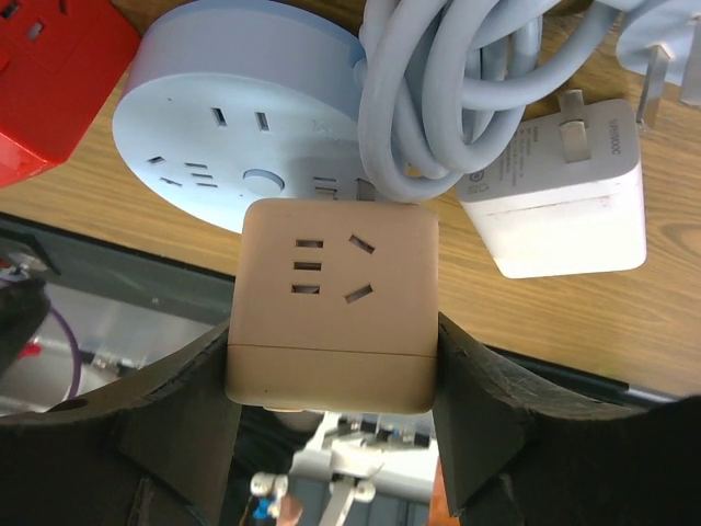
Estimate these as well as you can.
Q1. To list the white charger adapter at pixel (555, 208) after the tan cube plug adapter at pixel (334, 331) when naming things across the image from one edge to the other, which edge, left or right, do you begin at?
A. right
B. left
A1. B

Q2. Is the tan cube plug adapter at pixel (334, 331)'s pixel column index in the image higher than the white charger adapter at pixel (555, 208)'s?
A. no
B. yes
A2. A

